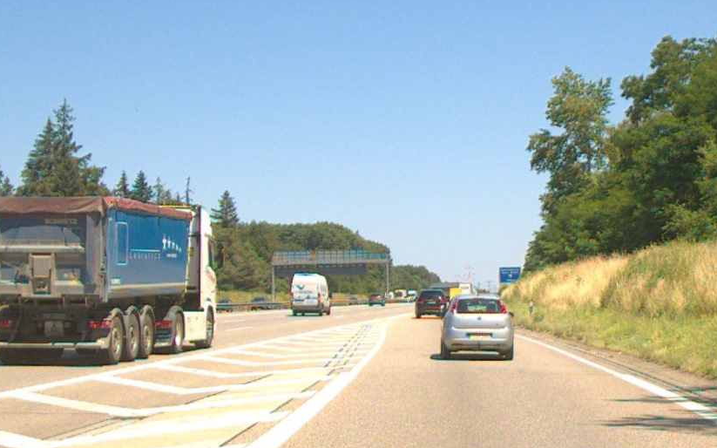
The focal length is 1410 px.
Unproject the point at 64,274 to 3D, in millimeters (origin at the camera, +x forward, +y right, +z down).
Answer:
(28034, -5675, 963)

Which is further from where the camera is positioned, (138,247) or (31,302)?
(138,247)

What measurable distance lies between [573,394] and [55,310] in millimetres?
11768

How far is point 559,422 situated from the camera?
56.0ft

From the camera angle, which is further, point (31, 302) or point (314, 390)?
point (31, 302)

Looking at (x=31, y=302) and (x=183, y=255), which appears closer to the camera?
(x=31, y=302)

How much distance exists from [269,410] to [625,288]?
34087mm

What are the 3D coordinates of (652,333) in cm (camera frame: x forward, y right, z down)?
(3562, 755, 267)

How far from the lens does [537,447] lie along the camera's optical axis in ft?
47.1

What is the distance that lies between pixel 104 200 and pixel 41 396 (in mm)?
7714

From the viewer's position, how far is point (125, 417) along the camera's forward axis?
58.6 feet

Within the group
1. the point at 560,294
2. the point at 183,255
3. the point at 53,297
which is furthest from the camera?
the point at 560,294

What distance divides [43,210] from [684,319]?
16747 millimetres

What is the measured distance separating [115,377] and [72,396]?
4.11 metres

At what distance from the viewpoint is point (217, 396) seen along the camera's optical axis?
21.5 m

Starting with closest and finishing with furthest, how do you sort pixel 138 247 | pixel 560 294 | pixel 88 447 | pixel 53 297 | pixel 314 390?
1. pixel 88 447
2. pixel 314 390
3. pixel 53 297
4. pixel 138 247
5. pixel 560 294

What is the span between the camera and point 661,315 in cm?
4112

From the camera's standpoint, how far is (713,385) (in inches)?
909

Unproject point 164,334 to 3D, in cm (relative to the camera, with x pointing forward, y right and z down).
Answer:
(3435, -465, 253)

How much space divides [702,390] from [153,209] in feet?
49.2

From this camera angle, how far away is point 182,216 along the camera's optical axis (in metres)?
37.7

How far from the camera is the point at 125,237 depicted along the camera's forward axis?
3051 centimetres

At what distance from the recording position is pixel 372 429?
53.3 feet
